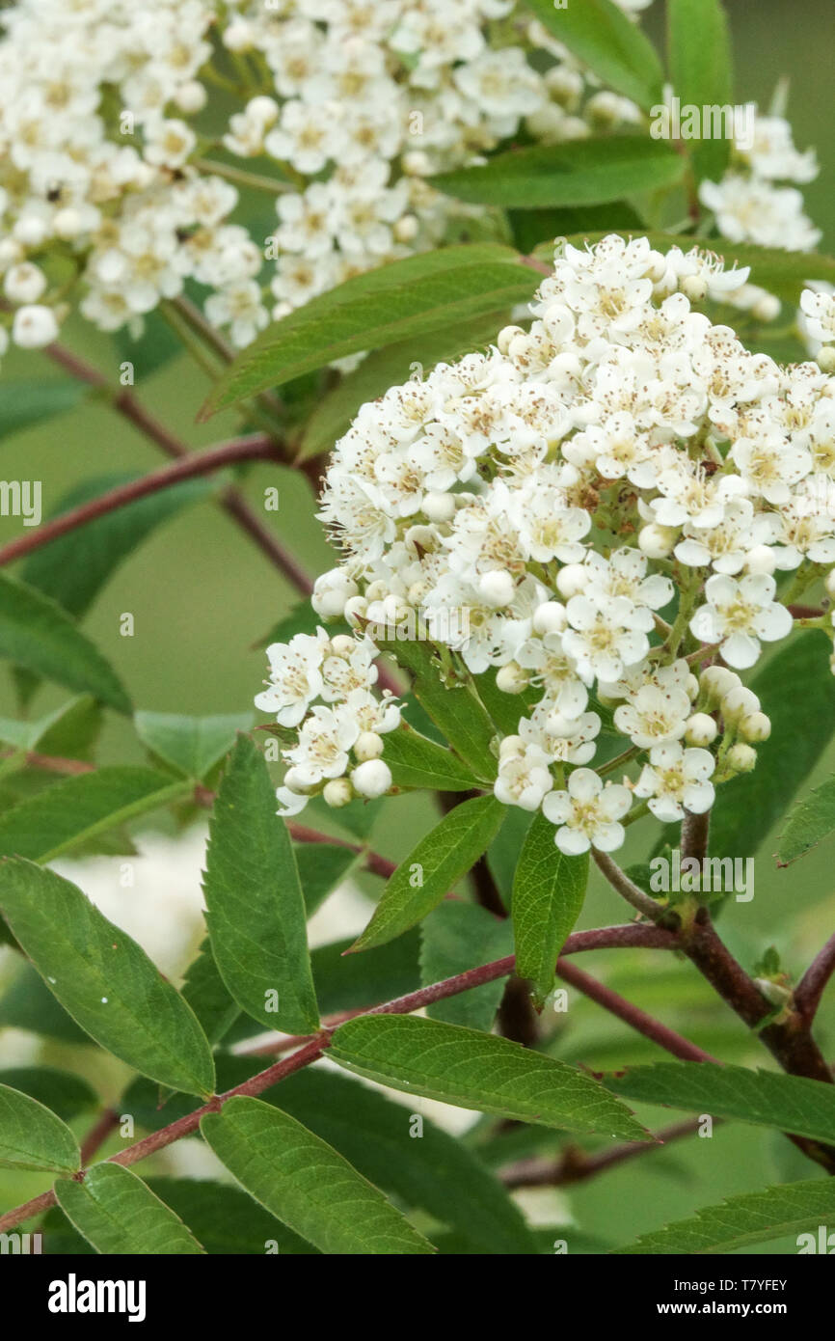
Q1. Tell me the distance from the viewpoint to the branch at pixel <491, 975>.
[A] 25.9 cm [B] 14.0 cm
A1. [A]

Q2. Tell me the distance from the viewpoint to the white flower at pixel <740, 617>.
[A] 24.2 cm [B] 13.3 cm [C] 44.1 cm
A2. [A]

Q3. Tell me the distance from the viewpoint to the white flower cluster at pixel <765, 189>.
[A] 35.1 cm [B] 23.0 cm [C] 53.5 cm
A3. [A]

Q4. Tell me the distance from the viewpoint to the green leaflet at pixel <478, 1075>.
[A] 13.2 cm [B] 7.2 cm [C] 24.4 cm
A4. [C]

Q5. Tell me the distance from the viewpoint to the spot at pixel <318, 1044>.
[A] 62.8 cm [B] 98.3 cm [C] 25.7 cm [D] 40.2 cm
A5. [C]

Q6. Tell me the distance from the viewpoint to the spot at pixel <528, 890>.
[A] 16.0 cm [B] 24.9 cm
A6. [B]

